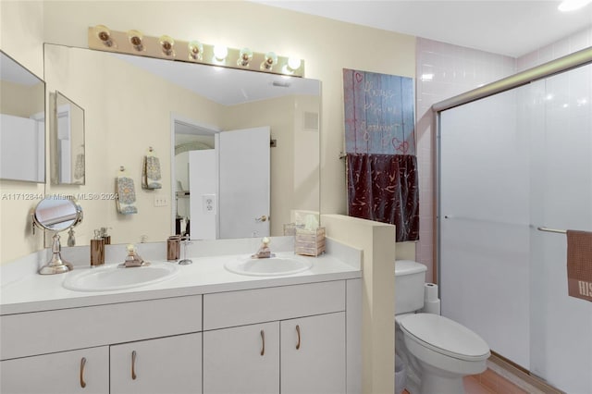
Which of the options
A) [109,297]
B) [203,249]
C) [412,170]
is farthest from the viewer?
[412,170]

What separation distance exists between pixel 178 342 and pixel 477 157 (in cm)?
234

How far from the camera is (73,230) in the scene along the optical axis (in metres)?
1.53

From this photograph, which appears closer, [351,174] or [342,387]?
[342,387]

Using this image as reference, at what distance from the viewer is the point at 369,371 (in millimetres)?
1461

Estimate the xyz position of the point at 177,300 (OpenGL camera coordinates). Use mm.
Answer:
(-504, -437, -1222)

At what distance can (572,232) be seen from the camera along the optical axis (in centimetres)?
153

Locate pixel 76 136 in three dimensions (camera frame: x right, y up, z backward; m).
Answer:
(-1.18, 0.32, -1.54)

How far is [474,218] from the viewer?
224 centimetres

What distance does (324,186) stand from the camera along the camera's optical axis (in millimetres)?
2061

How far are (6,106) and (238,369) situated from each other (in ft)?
4.96

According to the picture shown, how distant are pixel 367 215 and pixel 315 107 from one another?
846mm

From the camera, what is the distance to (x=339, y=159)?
2.10 meters

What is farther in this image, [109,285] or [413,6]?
[413,6]

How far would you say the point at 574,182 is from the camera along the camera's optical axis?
176cm

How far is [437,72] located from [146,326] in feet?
8.56

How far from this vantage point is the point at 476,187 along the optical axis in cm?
223

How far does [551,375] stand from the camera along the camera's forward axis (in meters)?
1.77

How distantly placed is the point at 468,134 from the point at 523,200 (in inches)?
24.2

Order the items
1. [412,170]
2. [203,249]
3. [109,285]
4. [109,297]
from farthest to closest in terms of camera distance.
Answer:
[412,170]
[203,249]
[109,285]
[109,297]

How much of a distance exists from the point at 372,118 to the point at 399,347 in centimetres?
162

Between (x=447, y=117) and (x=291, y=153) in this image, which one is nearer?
(x=291, y=153)

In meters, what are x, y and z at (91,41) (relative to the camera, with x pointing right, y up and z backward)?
(-1.12, 0.85, -1.58)
